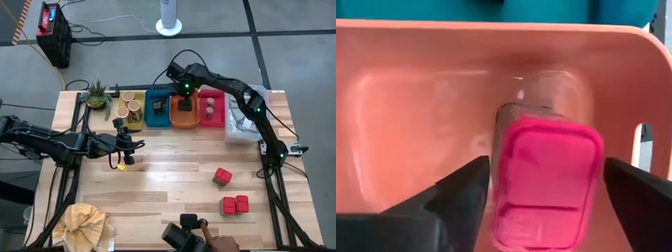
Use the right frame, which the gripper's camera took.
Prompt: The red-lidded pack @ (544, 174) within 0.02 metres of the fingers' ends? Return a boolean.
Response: true

